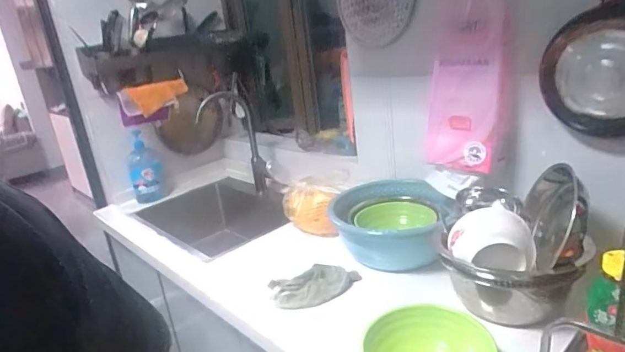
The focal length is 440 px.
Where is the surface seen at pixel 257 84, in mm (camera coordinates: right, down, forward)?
(-302, -503, 2418)

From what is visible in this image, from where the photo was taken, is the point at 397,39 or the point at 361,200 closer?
the point at 397,39

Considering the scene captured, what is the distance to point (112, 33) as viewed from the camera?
158.5 centimetres

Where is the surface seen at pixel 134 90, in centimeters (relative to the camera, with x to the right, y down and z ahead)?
(-64.0, -30.6, 157.8)

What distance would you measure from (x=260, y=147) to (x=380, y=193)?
1.982ft

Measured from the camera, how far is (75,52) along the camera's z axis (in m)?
1.540

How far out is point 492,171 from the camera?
956mm

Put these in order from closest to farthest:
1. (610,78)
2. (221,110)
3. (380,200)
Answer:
(610,78), (380,200), (221,110)

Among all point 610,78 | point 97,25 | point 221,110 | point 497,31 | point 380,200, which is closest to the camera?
point 610,78

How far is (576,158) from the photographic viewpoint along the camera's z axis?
0.870m

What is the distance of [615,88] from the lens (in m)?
0.747

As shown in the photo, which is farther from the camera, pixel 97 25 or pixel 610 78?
pixel 97 25

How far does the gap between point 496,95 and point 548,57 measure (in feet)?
0.398

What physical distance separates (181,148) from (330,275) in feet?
3.299

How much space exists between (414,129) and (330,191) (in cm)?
29.1

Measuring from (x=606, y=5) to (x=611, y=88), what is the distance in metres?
0.139

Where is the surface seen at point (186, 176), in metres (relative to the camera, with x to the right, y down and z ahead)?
(-0.505, 0.003, 1.760)

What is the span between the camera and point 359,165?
139.4 cm

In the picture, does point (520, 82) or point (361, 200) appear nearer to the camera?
point (520, 82)

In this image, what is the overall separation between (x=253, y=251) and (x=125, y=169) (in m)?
0.744

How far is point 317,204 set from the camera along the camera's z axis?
1213mm

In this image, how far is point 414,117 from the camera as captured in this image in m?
1.186

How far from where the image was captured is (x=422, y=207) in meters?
1.135
